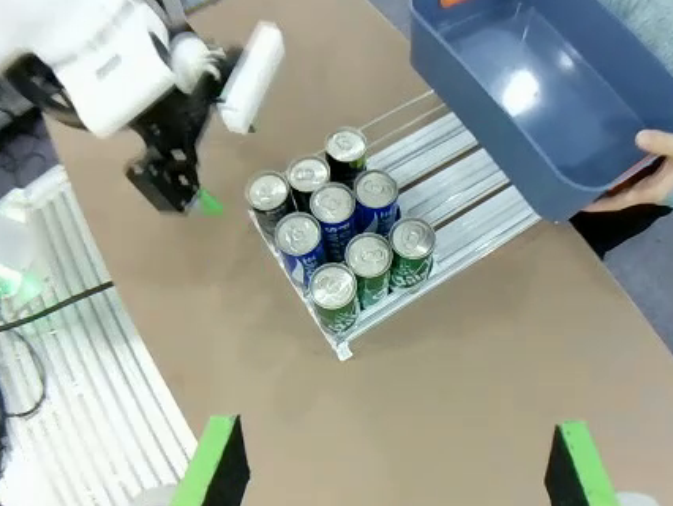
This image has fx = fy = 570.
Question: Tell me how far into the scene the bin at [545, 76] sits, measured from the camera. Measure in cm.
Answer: 59.8 centimeters

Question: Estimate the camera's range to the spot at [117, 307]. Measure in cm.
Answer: 90.8 centimeters

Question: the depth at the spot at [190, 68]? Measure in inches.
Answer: 14.7 inches

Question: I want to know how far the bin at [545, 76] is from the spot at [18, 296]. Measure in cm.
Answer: 92.6 centimeters

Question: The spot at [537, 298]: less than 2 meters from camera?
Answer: yes

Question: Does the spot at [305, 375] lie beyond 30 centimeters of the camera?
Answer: yes

